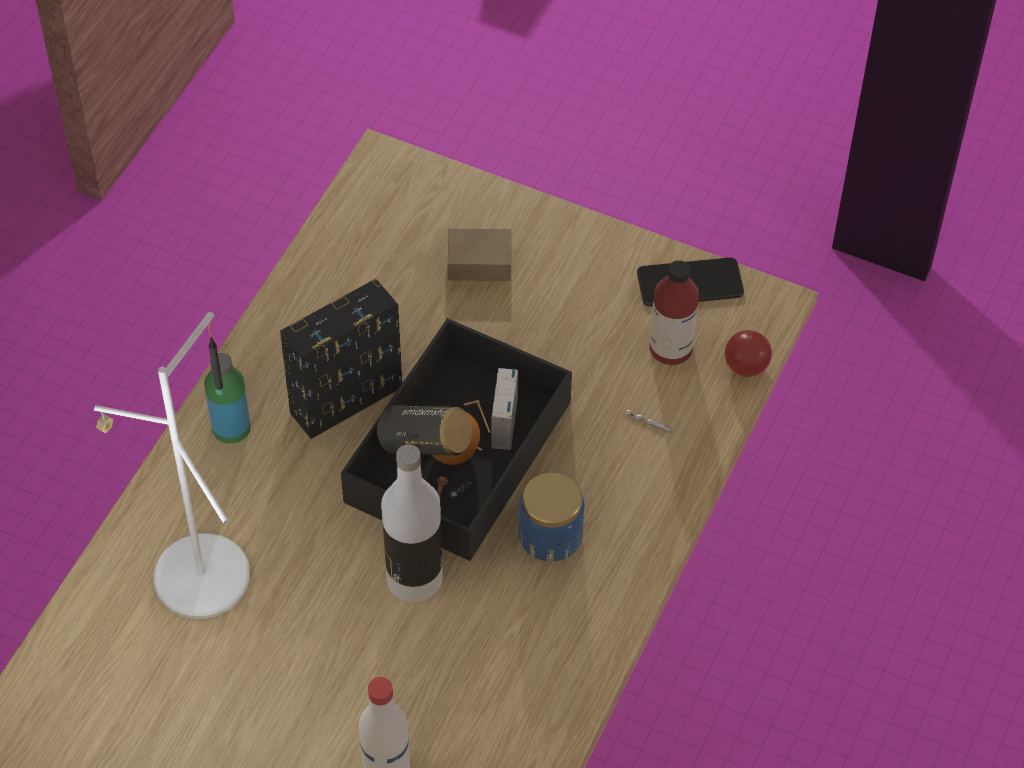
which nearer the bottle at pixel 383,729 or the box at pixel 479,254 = bottle
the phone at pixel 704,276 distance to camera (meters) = 3.5
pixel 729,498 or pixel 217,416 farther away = pixel 729,498
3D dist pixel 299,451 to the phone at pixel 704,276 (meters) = 0.7
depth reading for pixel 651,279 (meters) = 3.5
